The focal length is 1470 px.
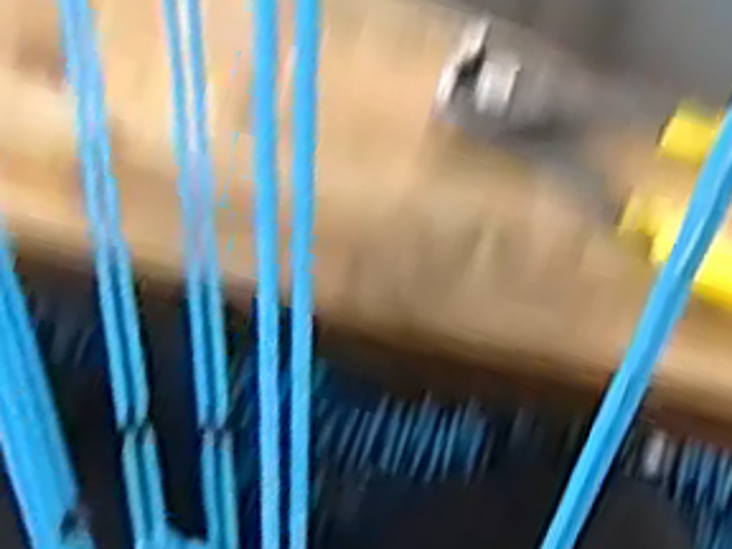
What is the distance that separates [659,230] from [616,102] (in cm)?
4.0

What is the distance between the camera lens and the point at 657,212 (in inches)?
15.44

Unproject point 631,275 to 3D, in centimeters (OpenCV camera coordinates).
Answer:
(7.1, 0.0, 39.3)

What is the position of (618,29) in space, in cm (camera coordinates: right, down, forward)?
(7.1, -6.8, 41.4)

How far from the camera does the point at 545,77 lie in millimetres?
411

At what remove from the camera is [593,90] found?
0.410 metres

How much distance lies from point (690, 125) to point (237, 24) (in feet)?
0.432

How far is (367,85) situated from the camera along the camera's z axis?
41.7 cm

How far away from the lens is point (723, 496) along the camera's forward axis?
1.017 meters

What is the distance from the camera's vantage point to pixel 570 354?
395 mm

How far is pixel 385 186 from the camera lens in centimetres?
40.5

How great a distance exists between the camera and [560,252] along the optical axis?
39.9 centimetres

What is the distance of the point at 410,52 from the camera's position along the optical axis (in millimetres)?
421

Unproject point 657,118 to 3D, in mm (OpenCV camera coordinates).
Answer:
(80, -43, 405)
